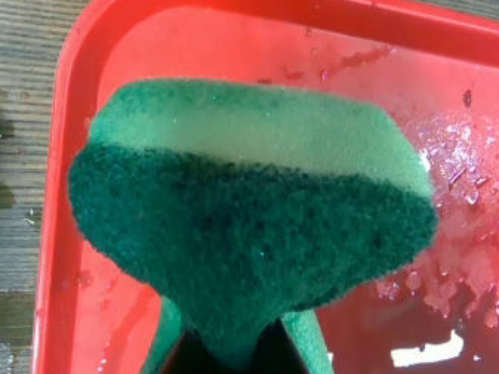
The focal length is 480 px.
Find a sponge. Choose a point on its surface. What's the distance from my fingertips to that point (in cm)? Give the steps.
Where the fingertips would meet: at (234, 335), depth ≈ 9.5 cm
Sponge: at (252, 187), depth ≈ 7.0 cm
Forward = object depth − fingertip depth = 7.0 − 9.5 = -2.5 cm
Right of the fingertips ≈ 0.3 cm
Down from the fingertips ≈ -3.1 cm
Total distance = √(forward² + right² + down²) = √((-2.5)² + 0.3² + (-3.1)²) = 4.0 cm
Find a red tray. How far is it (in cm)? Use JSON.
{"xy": [498, 92], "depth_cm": 21.2}
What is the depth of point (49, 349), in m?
0.17
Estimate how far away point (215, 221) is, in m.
0.07
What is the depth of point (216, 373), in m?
0.08
